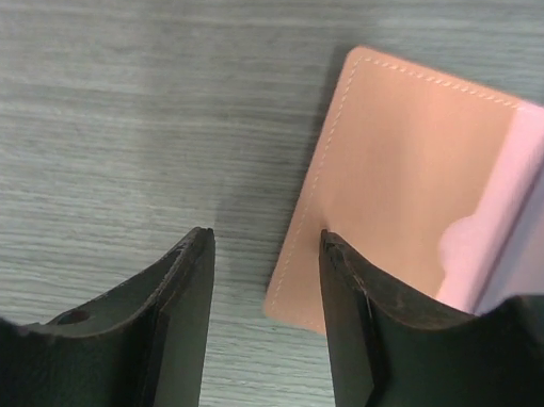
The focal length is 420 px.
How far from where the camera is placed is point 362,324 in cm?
7.7

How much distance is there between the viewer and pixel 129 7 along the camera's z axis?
0.470ft

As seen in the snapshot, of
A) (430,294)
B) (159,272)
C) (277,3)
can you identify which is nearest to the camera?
(159,272)

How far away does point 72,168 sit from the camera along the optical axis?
16.0 cm

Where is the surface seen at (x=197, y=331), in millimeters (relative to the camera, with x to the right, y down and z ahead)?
(-19, 34, 111)

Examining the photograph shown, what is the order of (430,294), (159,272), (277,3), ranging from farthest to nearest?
(430,294)
(277,3)
(159,272)

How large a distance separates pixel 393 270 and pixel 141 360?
118 millimetres

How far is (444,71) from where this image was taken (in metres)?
0.14

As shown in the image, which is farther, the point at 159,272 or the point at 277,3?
the point at 277,3

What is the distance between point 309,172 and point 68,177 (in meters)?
0.09

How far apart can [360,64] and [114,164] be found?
9.7 centimetres

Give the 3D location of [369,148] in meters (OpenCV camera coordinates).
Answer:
(0.035, -0.020, 0.148)

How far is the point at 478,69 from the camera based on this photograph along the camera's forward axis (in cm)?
14.0

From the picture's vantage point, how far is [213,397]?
18.2 centimetres

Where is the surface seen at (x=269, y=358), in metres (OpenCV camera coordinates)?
(-0.001, 0.064, 0.175)

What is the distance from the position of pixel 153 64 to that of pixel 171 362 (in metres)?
0.11

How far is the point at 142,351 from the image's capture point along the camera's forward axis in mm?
64

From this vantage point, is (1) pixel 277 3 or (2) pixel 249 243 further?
(2) pixel 249 243

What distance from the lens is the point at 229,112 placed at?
15.0cm

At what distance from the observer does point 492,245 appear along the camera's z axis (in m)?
0.15

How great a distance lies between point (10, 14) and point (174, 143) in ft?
0.24

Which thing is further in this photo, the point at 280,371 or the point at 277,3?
the point at 280,371
